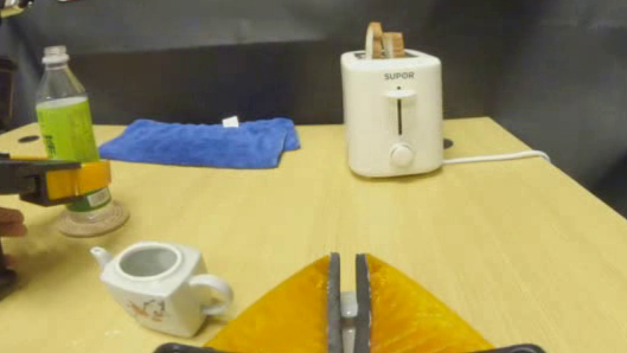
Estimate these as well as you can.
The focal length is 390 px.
Scanning the image like a line of Arabic text, which would you come to first, the bottle at pixel <95, 214> or the white toaster? Format: JSON Answer: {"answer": "the white toaster"}
Which side of the photo, top or bottom, should a crop start from so that the white toaster disappears before the bottle at pixel <95, 214>? Format: JSON Answer: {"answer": "top"}
Suppose the bottle at pixel <95, 214> and the white toaster swapped positions. From the camera's view, which side of the bottle at pixel <95, 214> would the white toaster sit on, right or left? Format: JSON Answer: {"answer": "left"}
Where should a text box go to avoid covering the blue cloth at pixel <216, 146>, left or right? Format: JSON Answer: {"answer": "right"}
Would shoving the blue cloth at pixel <216, 146> leftward bring it closer to the middle of the picture? Format: JSON Answer: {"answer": "no"}
